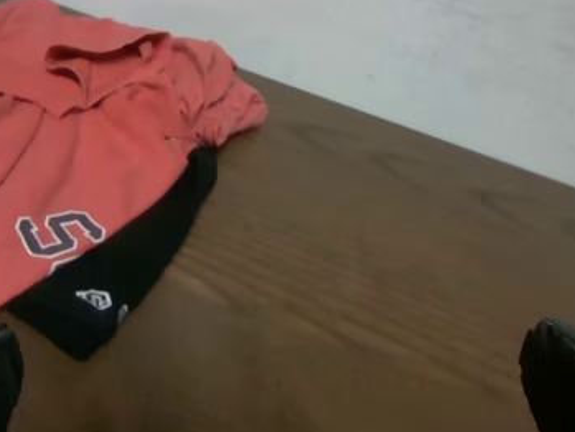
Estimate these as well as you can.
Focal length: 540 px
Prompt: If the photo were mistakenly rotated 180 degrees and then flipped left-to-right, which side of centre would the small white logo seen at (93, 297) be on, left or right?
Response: left

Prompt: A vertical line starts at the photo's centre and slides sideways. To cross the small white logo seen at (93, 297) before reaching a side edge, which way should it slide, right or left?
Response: left

